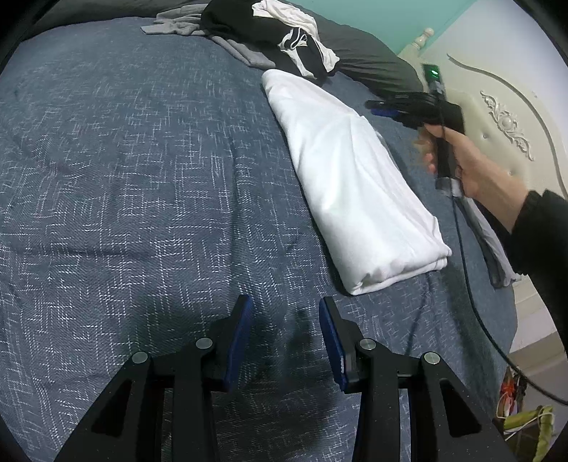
which farther the surface at (347, 157) vs the blue bedspread at pixel (140, 177) ... the surface at (347, 157)
the folded white garment at pixel (353, 184) distance from lens ... 21.5 centimeters
the surface at (224, 251) camera distance ... 14.0 centimeters
